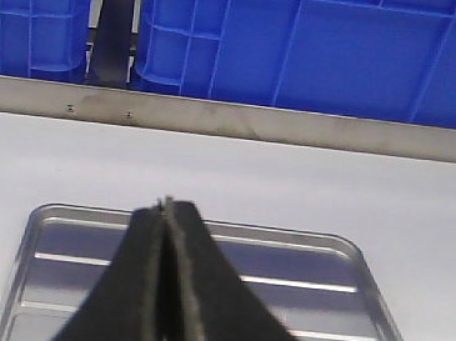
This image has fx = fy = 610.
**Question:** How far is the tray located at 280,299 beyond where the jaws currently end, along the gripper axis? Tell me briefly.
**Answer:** 228 millimetres from the fingertips.

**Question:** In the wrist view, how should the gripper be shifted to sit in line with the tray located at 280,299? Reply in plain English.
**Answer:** Needs 77 millimetres to the right and 200 millimetres down to point at the tray located at 280,299.

